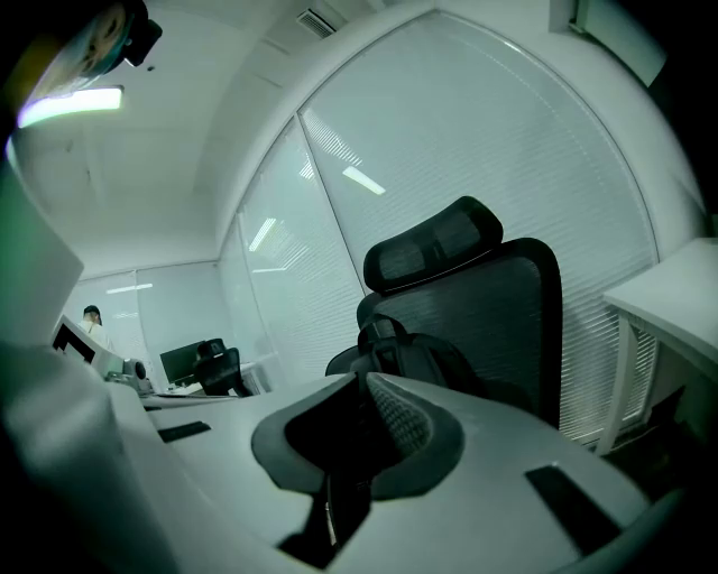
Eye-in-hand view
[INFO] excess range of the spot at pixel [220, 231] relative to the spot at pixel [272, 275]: 731 millimeters.
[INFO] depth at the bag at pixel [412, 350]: 318 millimeters.
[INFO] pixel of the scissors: No scissors in this image.
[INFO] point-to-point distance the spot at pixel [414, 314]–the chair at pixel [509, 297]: 237 millimeters.
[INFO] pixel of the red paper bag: Not in the image.
